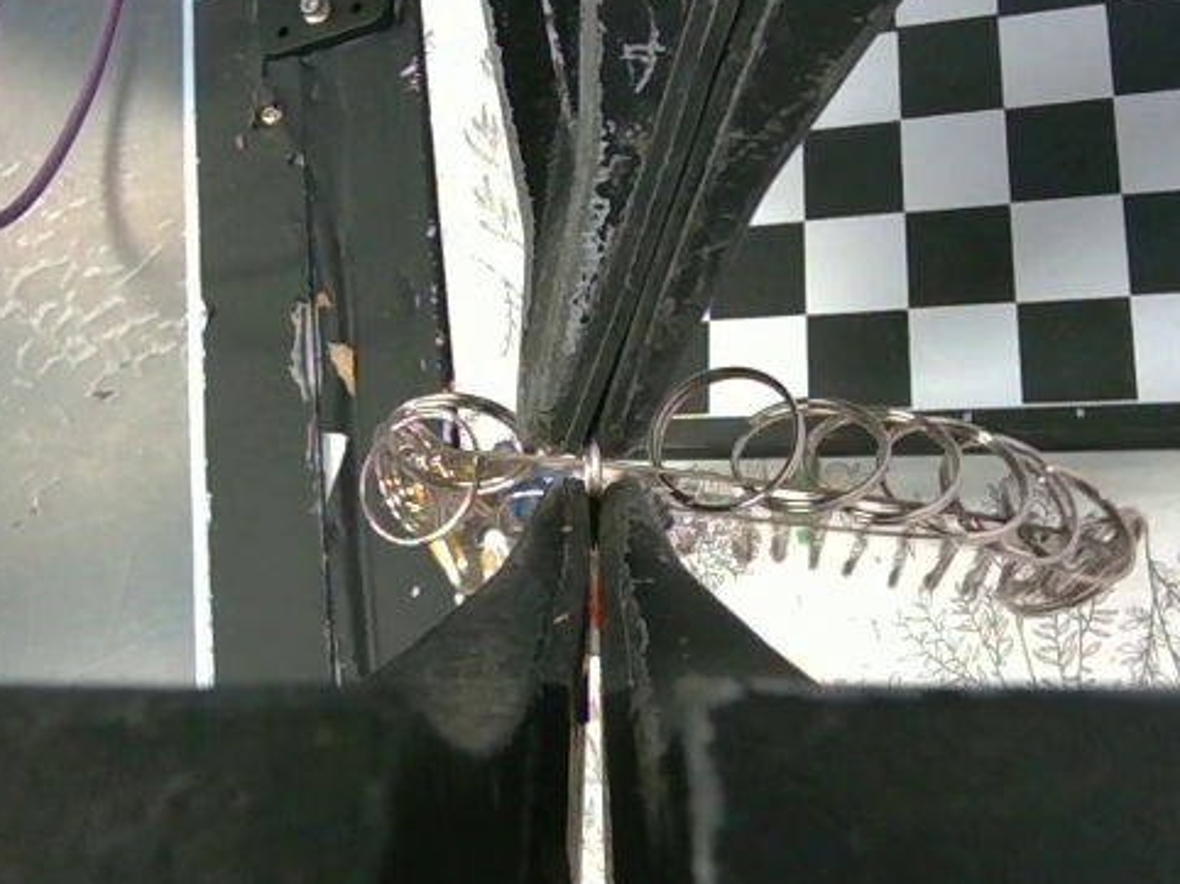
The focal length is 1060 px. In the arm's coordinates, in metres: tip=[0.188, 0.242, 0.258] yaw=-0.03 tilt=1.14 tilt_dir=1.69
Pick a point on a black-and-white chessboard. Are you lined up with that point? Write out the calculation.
Black-and-white chessboard: at (1166, 214)
Spot straight below the gripper: (824, 578)
Error right in the picture ≈ 0.122 m
Error up in the picture ≈ 0.116 m
Picture right, in the arm's axes = (cos(yaw), sin(yaw)) = (cos(-0.03), sin(-0.03)) = (1.000, -0.030)
Picture up, in the arm's axes = (-sin(yaw), cos(yaw)) = (0.030, 1.000)
Move = error right × picture right + error up × picture up = 0.122 × (1.000, -0.030) + 0.116 × (0.030, 1.000) = (0.125, 0.112) m
New position = tip + move = (0.188, 0.242) + (0.125, 0.112) = (0.313, 0.354) m
Length of the move = √(0.125² + 0.112²) = 0.168 m
Lined up (within 0.02 m)? 0.168 ≥ 0.02, so no
